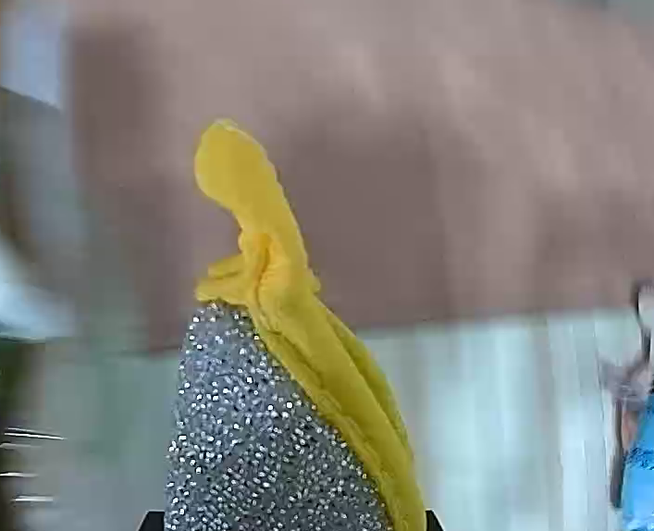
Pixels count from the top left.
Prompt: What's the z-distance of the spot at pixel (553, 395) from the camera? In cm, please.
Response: 27.7 cm

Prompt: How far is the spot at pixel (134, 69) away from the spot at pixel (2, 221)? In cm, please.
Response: 9.5 cm

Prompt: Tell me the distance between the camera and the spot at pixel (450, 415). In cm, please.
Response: 25.9 cm

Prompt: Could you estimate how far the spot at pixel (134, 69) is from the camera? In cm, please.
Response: 25.3 cm

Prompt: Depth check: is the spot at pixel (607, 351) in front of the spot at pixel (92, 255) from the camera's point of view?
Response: no

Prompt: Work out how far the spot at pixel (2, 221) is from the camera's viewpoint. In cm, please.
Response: 22.0 cm

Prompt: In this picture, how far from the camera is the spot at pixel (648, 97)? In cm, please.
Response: 34.8 cm

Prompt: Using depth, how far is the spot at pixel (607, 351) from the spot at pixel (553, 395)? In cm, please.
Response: 4.8 cm

